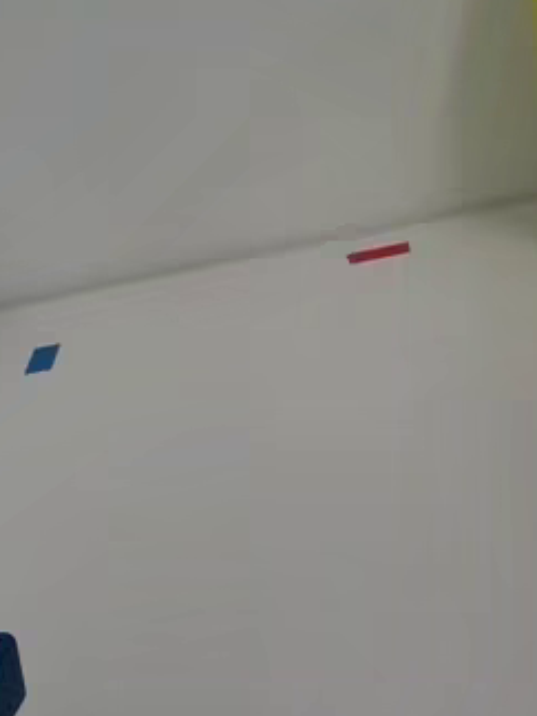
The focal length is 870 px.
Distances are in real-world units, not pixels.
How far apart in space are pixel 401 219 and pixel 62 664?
43.3 cm

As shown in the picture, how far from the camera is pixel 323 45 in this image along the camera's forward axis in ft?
1.98

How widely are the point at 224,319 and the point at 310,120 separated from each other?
6.23 inches

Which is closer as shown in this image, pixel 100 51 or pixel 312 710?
pixel 312 710

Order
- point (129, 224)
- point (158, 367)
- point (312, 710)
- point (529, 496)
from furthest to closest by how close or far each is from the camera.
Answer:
1. point (129, 224)
2. point (158, 367)
3. point (529, 496)
4. point (312, 710)

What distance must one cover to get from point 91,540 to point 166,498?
0.134ft

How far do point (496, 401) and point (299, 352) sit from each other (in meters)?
0.14

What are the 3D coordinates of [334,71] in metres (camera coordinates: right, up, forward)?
(0.047, 0.198, 0.610)

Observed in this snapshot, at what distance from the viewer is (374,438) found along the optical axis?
433 mm

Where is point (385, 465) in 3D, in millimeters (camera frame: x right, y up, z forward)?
(57, -52, 412)

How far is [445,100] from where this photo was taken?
2.039 ft

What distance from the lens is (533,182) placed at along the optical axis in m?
0.65

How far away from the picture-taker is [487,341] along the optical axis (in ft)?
1.61

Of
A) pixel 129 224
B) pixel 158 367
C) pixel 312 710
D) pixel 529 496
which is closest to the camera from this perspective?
pixel 312 710

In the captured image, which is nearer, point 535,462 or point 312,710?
point 312,710

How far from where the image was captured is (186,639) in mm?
339

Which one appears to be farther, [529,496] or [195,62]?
[195,62]

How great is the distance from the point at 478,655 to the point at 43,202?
0.48m

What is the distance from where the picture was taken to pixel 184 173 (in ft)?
2.12

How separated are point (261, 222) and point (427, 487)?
0.33 metres

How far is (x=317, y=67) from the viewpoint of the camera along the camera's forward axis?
61.0 centimetres

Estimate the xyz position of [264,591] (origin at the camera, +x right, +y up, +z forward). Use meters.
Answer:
(-0.002, -0.096, 0.354)

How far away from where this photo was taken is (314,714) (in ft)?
0.95
